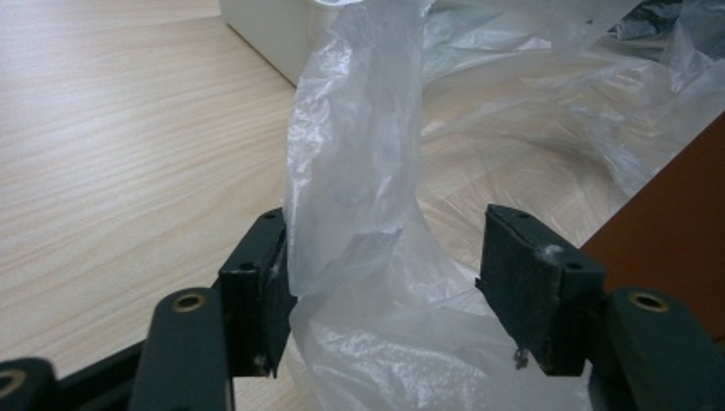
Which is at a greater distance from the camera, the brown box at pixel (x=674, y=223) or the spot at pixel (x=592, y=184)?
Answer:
spot at pixel (x=592, y=184)
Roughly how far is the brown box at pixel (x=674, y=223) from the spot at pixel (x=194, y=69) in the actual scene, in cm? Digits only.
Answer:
32
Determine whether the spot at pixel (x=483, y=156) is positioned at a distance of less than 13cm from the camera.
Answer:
no
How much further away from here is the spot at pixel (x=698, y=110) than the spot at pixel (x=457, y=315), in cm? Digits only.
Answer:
5
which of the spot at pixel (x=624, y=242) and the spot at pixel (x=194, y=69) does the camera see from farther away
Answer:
spot at pixel (x=194, y=69)
